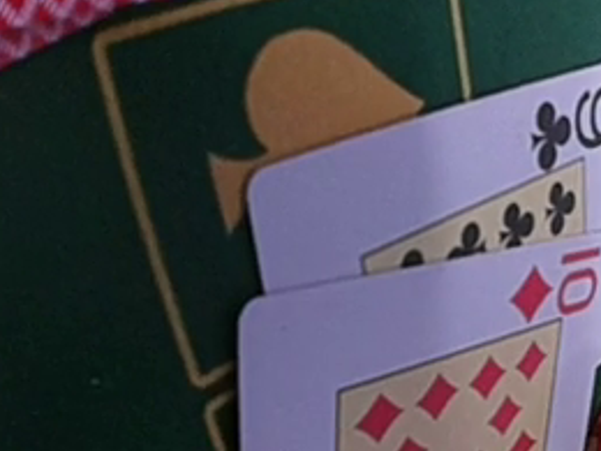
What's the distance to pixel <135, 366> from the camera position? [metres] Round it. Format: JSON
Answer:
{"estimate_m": 0.09}
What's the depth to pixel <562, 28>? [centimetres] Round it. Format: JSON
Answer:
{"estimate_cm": 13}
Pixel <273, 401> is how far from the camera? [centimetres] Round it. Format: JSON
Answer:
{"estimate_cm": 10}
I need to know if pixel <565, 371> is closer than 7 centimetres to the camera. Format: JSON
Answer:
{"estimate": false}
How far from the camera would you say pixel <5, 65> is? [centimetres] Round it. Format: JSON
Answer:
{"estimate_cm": 7}
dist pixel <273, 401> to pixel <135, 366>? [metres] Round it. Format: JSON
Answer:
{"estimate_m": 0.02}
